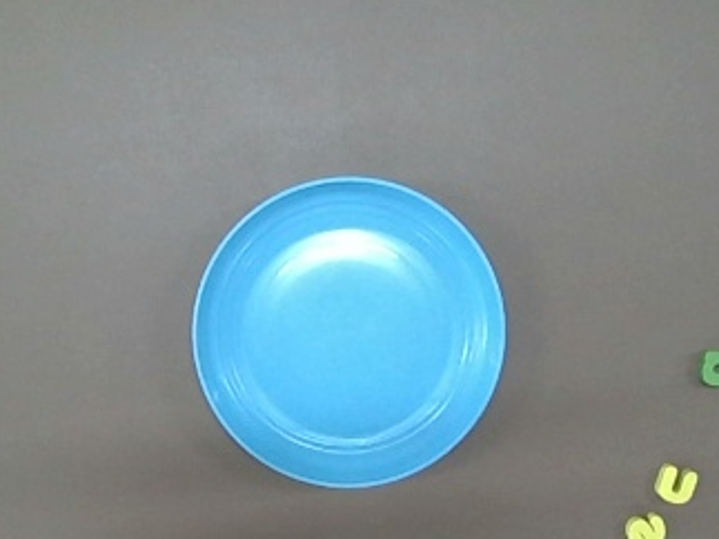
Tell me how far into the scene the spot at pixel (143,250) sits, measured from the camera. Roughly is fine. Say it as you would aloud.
Twenty-two inches

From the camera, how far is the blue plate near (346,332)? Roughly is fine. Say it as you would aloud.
Twenty-two inches

